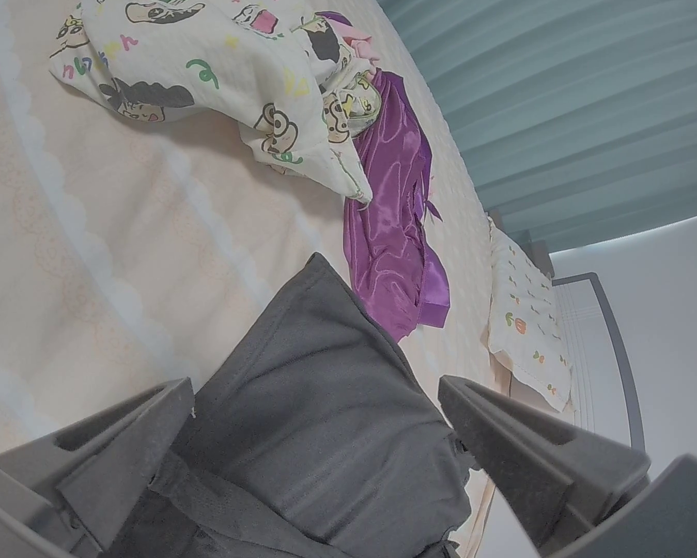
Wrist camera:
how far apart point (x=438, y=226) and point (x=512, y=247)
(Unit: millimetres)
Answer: 703 mm.
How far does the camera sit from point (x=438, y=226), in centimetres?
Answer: 53 cm.
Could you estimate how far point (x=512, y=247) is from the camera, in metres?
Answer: 1.03 m.
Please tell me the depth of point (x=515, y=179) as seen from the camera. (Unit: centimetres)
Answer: 129 cm.
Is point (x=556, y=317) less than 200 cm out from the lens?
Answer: Yes.
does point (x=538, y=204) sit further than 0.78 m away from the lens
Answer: Yes.
